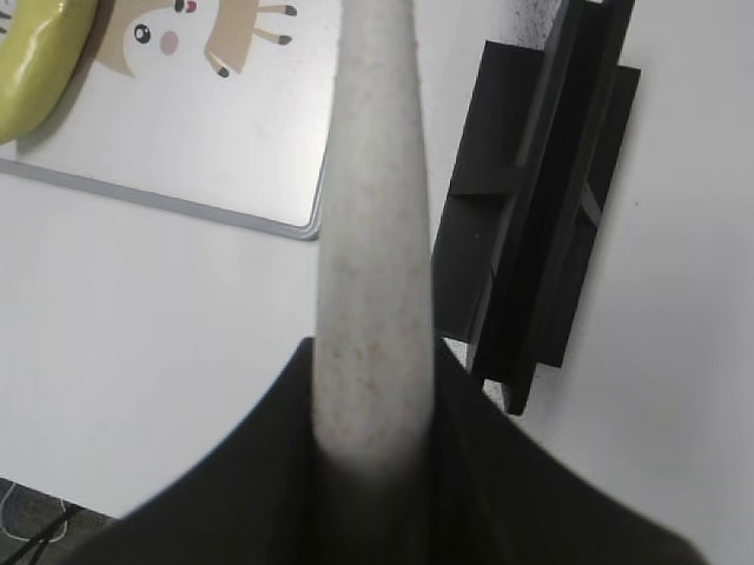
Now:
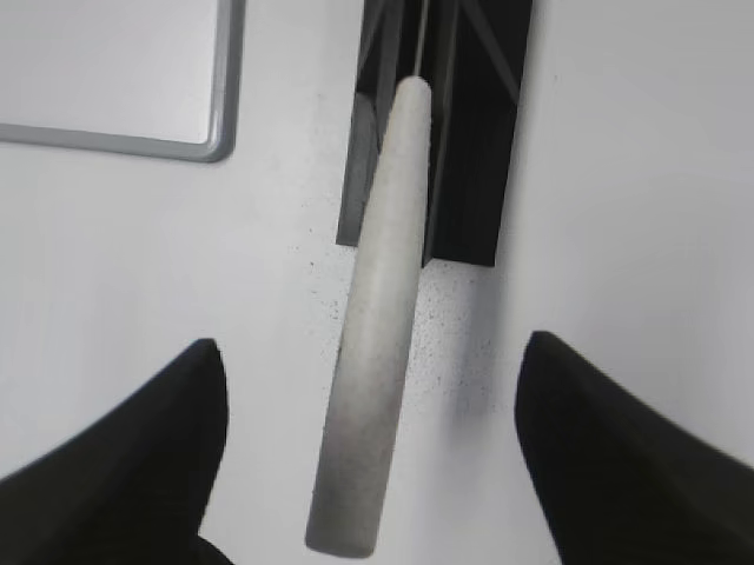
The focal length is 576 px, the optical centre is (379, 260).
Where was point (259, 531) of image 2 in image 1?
out of view
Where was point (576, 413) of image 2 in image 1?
on the gripper
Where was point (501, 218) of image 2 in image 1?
[575, 316]
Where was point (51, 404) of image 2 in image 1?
[140, 444]
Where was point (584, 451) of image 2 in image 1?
on the gripper
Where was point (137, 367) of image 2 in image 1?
[220, 419]
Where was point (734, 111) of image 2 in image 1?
out of view
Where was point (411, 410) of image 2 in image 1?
hidden
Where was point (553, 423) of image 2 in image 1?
on the gripper
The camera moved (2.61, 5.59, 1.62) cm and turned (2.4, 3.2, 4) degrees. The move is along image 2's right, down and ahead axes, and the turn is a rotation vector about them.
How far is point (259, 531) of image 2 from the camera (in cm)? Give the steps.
Same point in image 1: out of view, so can't triangulate
Depth ≈ 30.7 cm
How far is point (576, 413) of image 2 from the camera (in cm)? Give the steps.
Same point in image 1: it moves with the camera, so can't triangulate
Depth ≈ 9.2 cm
